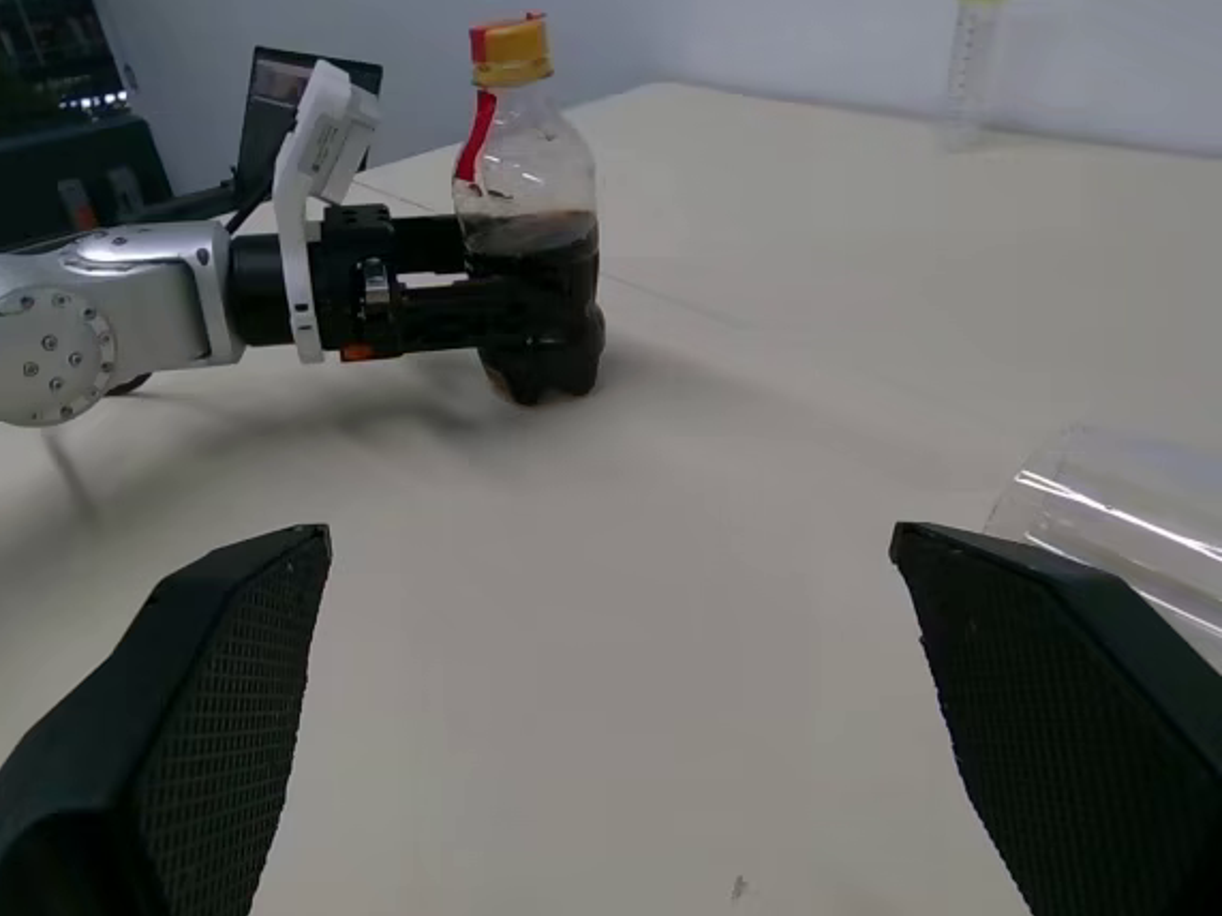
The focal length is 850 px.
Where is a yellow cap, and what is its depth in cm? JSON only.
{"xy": [510, 54], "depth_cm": 31.7}
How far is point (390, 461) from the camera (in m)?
0.373
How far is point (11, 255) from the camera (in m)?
0.319
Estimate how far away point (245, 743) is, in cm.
7.4
